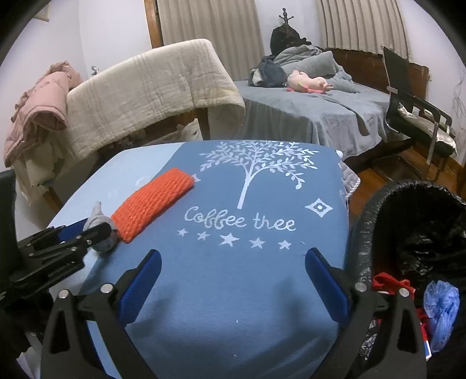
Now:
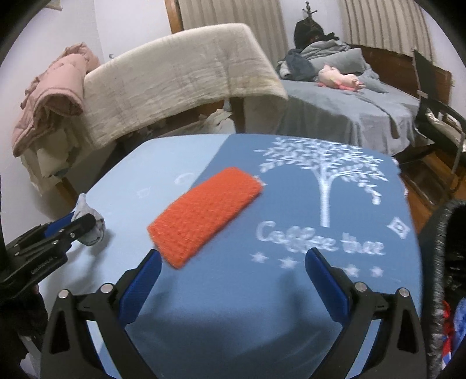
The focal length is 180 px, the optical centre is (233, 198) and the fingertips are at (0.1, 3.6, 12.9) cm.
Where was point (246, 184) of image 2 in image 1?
[181, 180]
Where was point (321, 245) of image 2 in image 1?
[234, 223]
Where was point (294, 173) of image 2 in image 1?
[227, 169]
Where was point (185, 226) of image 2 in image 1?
[133, 211]
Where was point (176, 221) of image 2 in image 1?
[128, 209]
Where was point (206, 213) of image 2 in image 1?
[148, 201]
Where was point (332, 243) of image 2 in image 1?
[242, 221]
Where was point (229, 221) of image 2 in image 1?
[165, 207]
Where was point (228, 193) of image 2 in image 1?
[166, 187]
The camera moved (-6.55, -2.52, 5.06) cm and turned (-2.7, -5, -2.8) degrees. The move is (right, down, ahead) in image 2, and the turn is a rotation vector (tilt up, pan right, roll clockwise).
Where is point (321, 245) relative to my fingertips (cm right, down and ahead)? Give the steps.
Match in image 1: (234, 223)
Lens distortion: too large to triangulate
Estimated depth ≈ 14.6 cm
Right of the camera ≈ 8.1 cm
Down from the camera ≈ 4.3 cm
Offset = (right, down, depth) − fingertips = (8.1, 4.3, 14.6) − (0.1, 3.6, 12.9) = (8.0, 0.7, 1.7) cm
Between the fingers? no
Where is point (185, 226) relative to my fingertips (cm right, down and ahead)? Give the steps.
Match in image 1: (133, 211)
Lens distortion: too large to triangulate
Estimated depth ≈ 16.8 cm
Right of the camera = (x − centre x) × depth / focal length = (185 − 233) × 16.8 / 180 = -4.5 cm
Down from the camera = (y − centre y) × depth / focal length = (226 − 198) × 16.8 / 180 = 2.6 cm
Offset = (right, down, depth) − fingertips = (-4.5, 2.6, 16.8) − (0.1, 3.6, 12.9) = (-4.6, -1.0, 3.9) cm
Between the fingers? no
